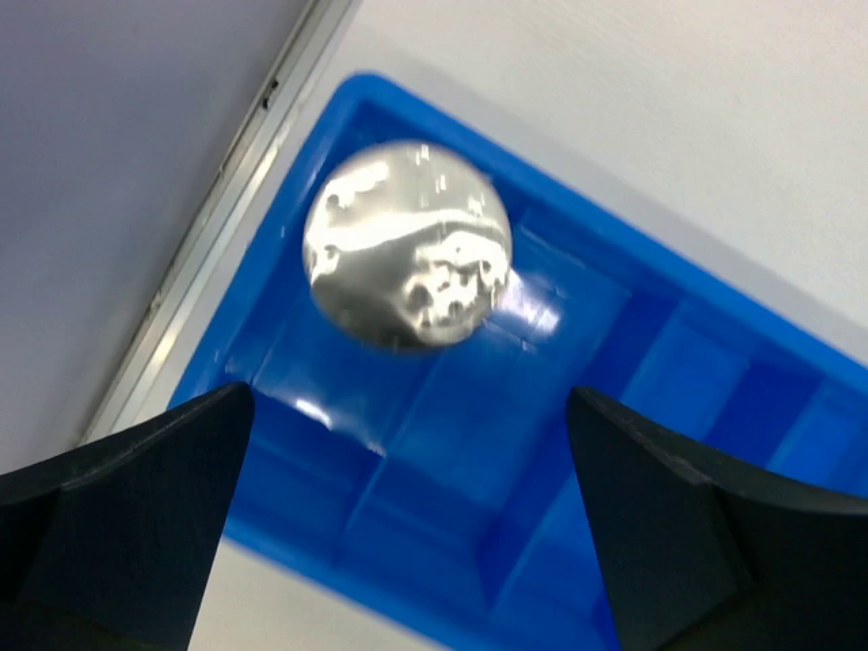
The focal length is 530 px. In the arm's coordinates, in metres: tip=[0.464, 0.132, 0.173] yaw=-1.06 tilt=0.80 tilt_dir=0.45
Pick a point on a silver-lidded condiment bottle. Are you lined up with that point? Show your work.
Silver-lidded condiment bottle: at (408, 244)
Where the gripper would land if it went straight down: (402, 342)
Offset right in the image ≈ 0.000 m
Offset up in the image ≈ 0.041 m
Image right, in the arm's axes = (cos(yaw), sin(yaw)) = (cos(-1.06), sin(-1.06)) = (0.489, -0.872)
Image up, in the arm's axes = (-sin(yaw), cos(yaw)) = (0.872, 0.489)
Move = offset right × image right + offset up × image up = 0.000 × (0.489, -0.872) + 0.041 × (0.872, 0.489) = (0.036, 0.020) m
Goal = tip + move = (0.464, 0.132) + (0.036, 0.020) = (0.500, 0.152) m
Distance to move = √(0.036² + 0.020²) = 0.041 m
Lined up (within 0.02 m)? 0.041 ≥ 0.02, so no
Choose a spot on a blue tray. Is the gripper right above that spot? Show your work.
Blue tray: at (448, 544)
Where the gripper would land if it went straight down: (402, 342)
Offset right in the image ≈ 0.027 m
Offset up in the image ≈ -0.117 m
Image right, in the arm's axes = (cos(yaw), sin(yaw)) = (cos(-1.06), sin(-1.06)) = (0.489, -0.872)
Image up, in the arm's axes = (-sin(yaw), cos(yaw)) = (0.872, 0.489)
Move = offset right × image right + offset up × image up = 0.027 × (0.489, -0.872) + (-0.117) × (0.872, 0.489) = (-0.089, -0.081) m
Goal = tip + move = (0.464, 0.132) + (-0.089, -0.081) = (0.375, 0.051) m
Distance to move = √((-0.089)² + (-0.081)²) = 0.120 m
Lined up (within 0.02 m)? 0.120 ≥ 0.02, so no
